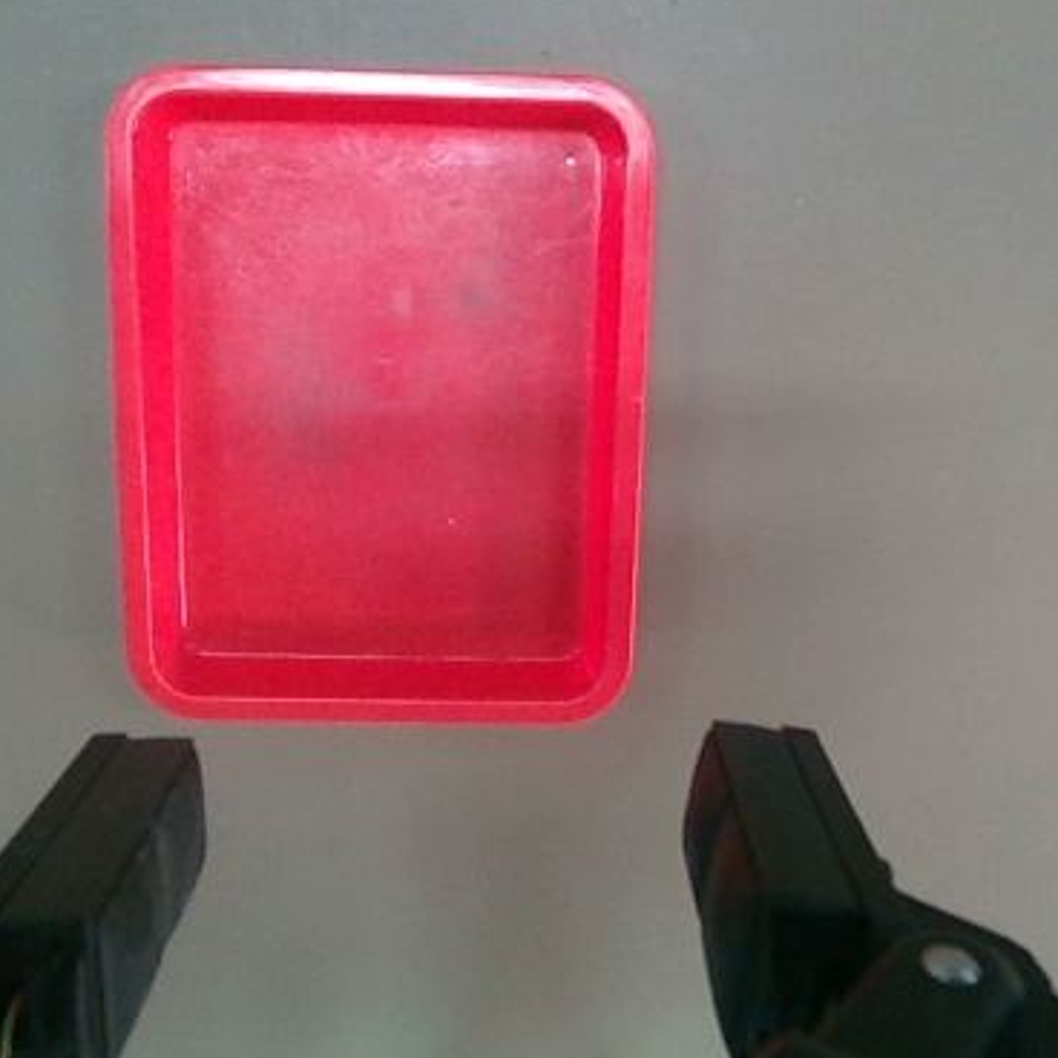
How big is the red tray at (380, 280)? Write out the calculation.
Physical size ~ 32.8 cm
Edge pixels: (368, 717), (382, 74)
Size in the image = sqrt((382 - 368)**2 + (717 - 74)**2) = 643 px
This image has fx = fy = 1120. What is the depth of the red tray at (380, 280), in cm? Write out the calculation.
Depth = focal length * physical size / size in the image = 1120 * 32.8 / 643 = 57.1 cm
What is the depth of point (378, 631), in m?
0.61
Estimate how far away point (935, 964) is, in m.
0.15
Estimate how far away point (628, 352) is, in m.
0.56
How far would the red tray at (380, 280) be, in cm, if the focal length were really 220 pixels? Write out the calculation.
Depth = focal length * physical size / size in the image = 220 * 32.8 / 643 = 11.2 cm
